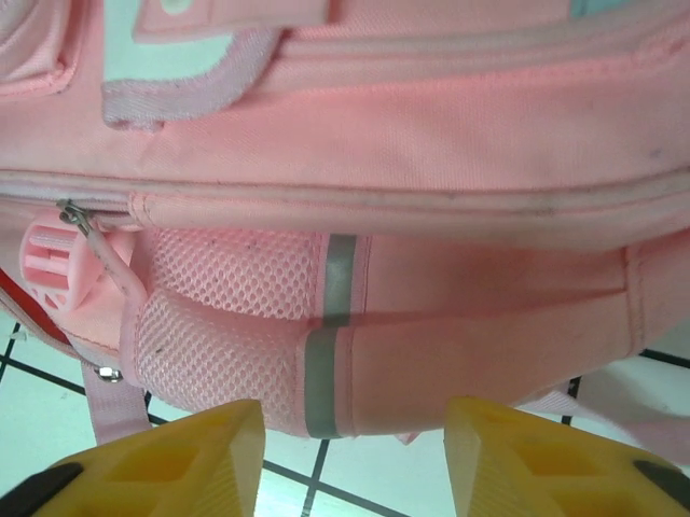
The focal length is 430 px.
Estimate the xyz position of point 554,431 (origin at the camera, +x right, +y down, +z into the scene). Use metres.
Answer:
(0.036, 0.029, 0.072)

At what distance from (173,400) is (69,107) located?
10.6cm

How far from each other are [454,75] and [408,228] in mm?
39

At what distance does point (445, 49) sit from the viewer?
10.0 cm

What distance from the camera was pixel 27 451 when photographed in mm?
237

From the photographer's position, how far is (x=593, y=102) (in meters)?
0.10

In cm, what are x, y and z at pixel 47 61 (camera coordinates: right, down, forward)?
(-9.4, -6.4, 13.3)

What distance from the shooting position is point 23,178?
0.16m

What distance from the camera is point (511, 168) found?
0.331ft

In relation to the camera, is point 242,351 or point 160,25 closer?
point 160,25

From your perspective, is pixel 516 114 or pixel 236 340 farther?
pixel 236 340

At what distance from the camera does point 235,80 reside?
4.28 inches

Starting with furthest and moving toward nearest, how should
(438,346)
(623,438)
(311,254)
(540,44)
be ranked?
1. (623,438)
2. (311,254)
3. (438,346)
4. (540,44)

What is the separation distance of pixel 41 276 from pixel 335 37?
0.470 feet

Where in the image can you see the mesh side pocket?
(217, 312)

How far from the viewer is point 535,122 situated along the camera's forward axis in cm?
9.9

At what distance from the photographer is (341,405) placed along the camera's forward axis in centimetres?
12.5

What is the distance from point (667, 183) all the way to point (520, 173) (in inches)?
1.25
